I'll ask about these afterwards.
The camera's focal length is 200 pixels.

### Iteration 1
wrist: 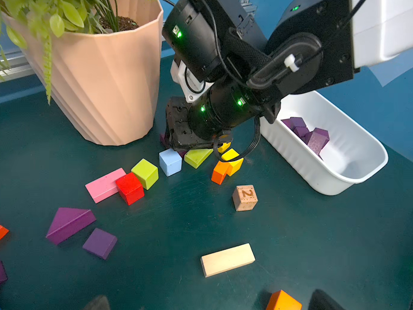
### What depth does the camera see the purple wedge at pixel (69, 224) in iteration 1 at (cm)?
26.3 centimetres or so.


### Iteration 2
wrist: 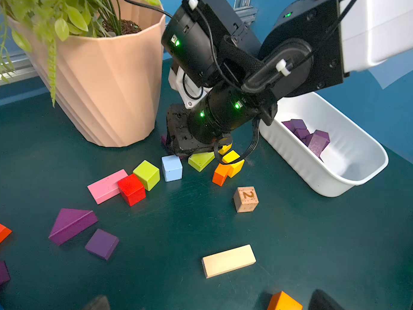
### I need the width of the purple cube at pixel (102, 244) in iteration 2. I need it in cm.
Roughly 3.4 centimetres.

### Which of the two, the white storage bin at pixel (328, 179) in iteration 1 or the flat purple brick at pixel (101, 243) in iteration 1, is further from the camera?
The white storage bin, by depth.

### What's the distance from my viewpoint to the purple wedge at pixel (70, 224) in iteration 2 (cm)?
Depth: 26.3 centimetres.

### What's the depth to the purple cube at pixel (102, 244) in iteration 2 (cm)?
Roughly 26.6 centimetres.

